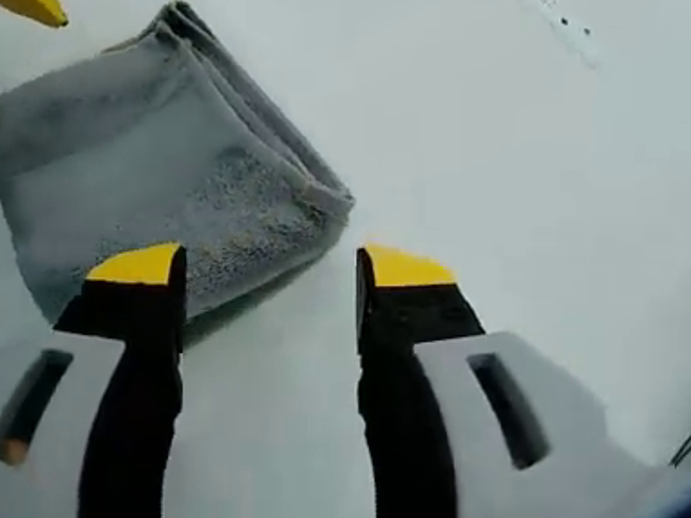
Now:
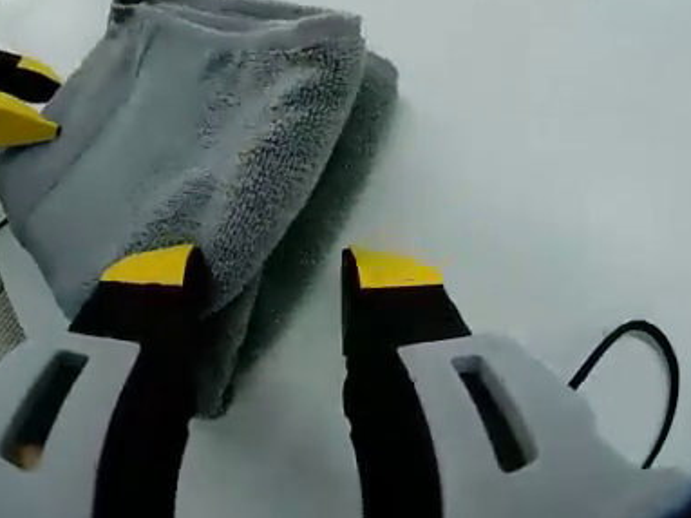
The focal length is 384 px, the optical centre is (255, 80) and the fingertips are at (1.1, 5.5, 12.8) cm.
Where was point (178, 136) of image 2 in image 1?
[176, 190]
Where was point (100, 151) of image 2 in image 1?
[100, 158]
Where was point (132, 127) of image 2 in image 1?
[138, 156]
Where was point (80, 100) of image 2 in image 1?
[93, 96]
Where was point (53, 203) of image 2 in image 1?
[40, 179]
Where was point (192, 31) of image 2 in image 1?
[221, 108]
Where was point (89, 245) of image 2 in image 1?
[67, 235]
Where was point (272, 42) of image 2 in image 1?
[285, 175]
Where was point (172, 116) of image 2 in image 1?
[177, 171]
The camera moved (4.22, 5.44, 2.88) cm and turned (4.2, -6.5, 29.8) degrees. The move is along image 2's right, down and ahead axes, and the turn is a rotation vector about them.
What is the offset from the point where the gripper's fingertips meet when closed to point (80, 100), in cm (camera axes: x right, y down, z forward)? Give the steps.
In image 1: (93, 96)
Lens distortion: small
Without the rotation = (93, 96) rotated by (-4.2, 6.5, -29.8) degrees = (174, 188)
Shift in x = 174 - 80 = 94 px
Pixels from centre = 174 - 255 = -81 px
Depth = (focal length * move right - pixels from centre * move ahead) / shift = (384 * 4.22 - (-81) * 2.88) / 94 = (1620.48 - (-233.28)) / 94 = 1853.76 / 94 = 19.7 cm
Right of the camera ≈ -9.7 cm
Down from the camera ≈ 1.1 cm
Offset = (right, down, depth) - fingertips = (-9.7, 1.1, 19.7) - (1.1, 5.5, 12.8) = (-10.8, -4.4, 6.9) cm
Between the fingers? no
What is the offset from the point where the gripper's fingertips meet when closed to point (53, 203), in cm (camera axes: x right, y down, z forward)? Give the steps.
In image 1: (40, 179)
Lens distortion: noticeable, but triangulation still works here
Without the rotation = (40, 179) rotated by (-4.2, 6.5, -29.8) degrees = (168, 286)
Shift in x = 168 - 53 = 115 px
Pixels from centre = 168 - 255 = -87 px
Depth = (focal length * move right - pixels from centre * move ahead) / shift = (384 * 4.22 - (-87) * 2.88) / 115 = (1620.48 - (-250.56)) / 115 = 1871.04 / 115 = 16.3 cm
Right of the camera ≈ -9.9 cm
Down from the camera ≈ 6.1 cm
Offset = (right, down, depth) - fingertips = (-9.9, 6.1, 16.3) - (1.1, 5.5, 12.8) = (-11.0, 0.6, 3.5) cm
Between the fingers? no
